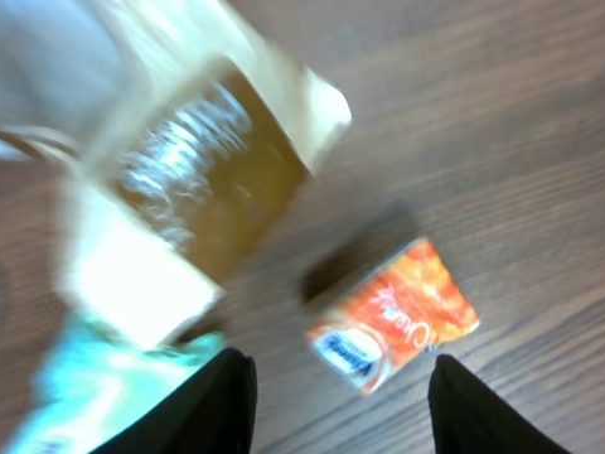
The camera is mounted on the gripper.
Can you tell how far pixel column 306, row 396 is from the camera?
It's 0.23 metres away.

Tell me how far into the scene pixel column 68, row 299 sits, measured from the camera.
Approximately 0.23 metres.

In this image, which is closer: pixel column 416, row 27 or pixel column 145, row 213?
Pixel column 145, row 213 is the nearer one.

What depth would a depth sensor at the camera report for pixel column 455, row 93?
0.20 metres, roughly.

